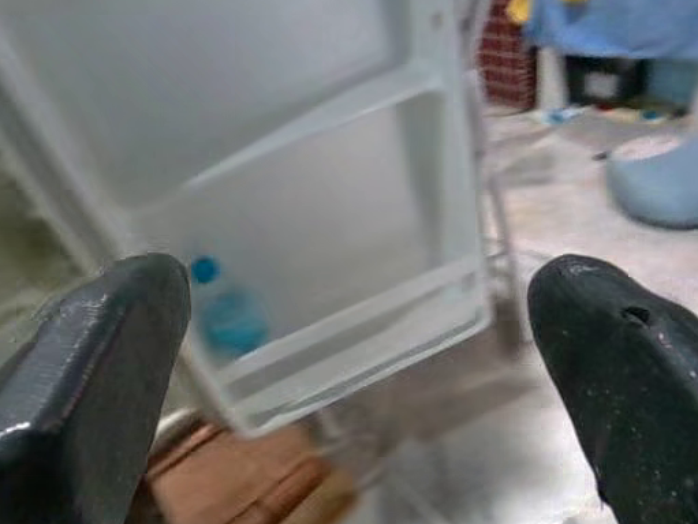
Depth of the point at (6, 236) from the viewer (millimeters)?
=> It's 787 millimeters away.
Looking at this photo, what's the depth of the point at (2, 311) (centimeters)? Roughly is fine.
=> That's 69 centimeters.
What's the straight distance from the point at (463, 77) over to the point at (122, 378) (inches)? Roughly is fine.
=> About 21 inches apart.
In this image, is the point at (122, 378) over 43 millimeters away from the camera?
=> yes
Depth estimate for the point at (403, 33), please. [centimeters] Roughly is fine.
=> Estimated at 57 centimeters.
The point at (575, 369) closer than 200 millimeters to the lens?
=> yes
